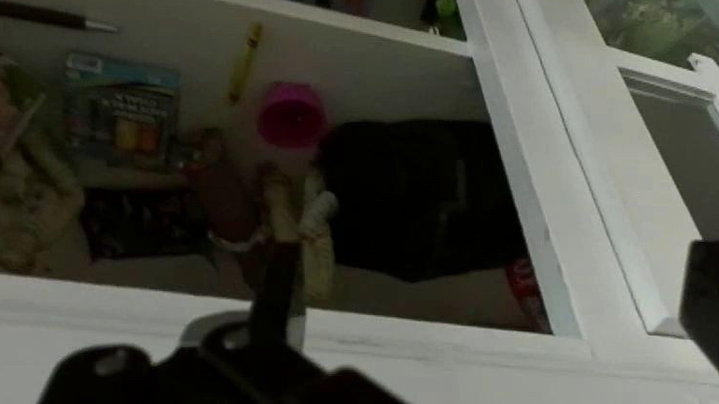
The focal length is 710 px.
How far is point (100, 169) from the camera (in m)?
0.658
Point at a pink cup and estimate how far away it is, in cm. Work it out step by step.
Pixel: (292, 120)
Endpoints: (257, 115), (325, 115)
Size in pixels = 325 - 257 = 68 px
Real size ≈ 5.9 cm
Depth = focal length * real size / size in pixels = 710 * 5.9 / 68 = 61.6 cm
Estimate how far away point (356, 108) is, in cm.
65.1
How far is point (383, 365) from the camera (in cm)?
31.7
